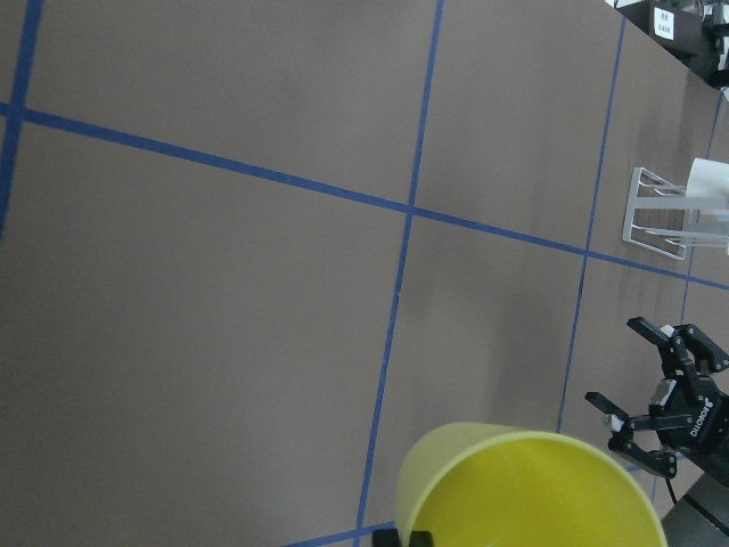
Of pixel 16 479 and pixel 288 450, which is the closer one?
pixel 16 479

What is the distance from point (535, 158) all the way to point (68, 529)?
0.707 meters

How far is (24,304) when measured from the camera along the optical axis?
16.16 inches

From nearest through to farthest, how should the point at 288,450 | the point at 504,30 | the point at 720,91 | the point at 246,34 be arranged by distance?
the point at 246,34
the point at 288,450
the point at 504,30
the point at 720,91

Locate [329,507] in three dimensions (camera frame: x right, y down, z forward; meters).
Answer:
(-0.041, 0.264, 0.606)

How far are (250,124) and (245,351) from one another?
0.220 meters

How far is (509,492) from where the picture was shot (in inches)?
10.15

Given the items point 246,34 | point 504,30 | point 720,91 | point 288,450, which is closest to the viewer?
point 246,34

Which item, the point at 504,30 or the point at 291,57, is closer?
the point at 291,57

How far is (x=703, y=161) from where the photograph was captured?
87.1 centimetres

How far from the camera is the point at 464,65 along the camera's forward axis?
0.666 meters

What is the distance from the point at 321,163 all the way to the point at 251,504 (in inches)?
14.19

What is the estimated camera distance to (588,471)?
0.748ft

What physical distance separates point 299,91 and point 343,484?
0.437 metres

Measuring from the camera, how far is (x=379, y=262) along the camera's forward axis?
24.24 inches

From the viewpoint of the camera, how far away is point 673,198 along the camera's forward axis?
0.875 metres

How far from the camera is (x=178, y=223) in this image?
475mm

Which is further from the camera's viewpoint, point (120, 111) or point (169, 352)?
point (169, 352)

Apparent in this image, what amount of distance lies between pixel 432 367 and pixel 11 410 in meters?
0.453

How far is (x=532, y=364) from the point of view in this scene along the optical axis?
0.811 m

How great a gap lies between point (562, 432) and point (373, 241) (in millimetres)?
517

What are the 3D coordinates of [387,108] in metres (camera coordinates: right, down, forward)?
(0.026, -0.190, 0.601)

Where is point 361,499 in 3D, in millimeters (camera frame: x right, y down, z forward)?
(-4, 267, 634)
